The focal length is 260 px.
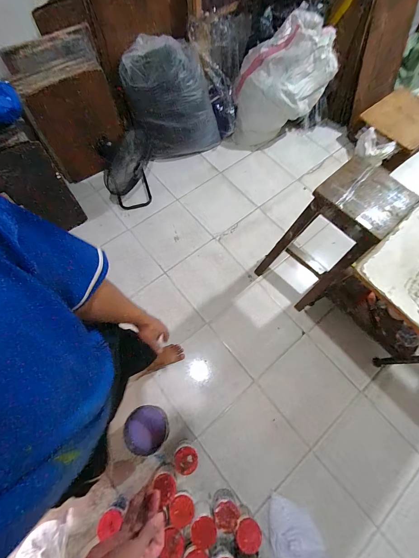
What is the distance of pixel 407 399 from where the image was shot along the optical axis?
1.454 metres

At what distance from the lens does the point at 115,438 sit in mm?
1281

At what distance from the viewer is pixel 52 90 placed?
137.2cm

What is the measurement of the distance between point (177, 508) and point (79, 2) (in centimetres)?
251.1

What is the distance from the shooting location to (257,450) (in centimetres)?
132.9

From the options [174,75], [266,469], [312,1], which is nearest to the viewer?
[266,469]

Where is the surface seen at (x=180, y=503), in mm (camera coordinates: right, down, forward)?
(-125, 951, 1107)

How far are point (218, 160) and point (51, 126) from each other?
114.2 centimetres

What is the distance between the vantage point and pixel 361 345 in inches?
59.02

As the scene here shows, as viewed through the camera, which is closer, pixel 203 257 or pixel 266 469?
pixel 266 469

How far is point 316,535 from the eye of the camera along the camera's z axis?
44.48 inches

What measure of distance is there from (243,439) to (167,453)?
39.1 centimetres

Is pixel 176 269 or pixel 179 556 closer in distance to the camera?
pixel 179 556

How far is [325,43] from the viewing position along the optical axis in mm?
1587

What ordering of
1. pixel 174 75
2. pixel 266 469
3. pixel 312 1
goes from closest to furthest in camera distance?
pixel 266 469 → pixel 174 75 → pixel 312 1

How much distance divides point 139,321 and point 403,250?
83.6 cm

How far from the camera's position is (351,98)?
208.0 centimetres

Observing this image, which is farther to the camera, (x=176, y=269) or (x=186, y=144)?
(x=186, y=144)

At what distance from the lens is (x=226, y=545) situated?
116.0 cm

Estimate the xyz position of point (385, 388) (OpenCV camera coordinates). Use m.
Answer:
(0.987, 0.615, 1.468)

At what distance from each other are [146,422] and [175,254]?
957 millimetres

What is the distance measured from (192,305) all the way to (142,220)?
0.694 metres

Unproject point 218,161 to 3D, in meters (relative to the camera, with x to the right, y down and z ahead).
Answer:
(0.067, -0.942, 2.049)
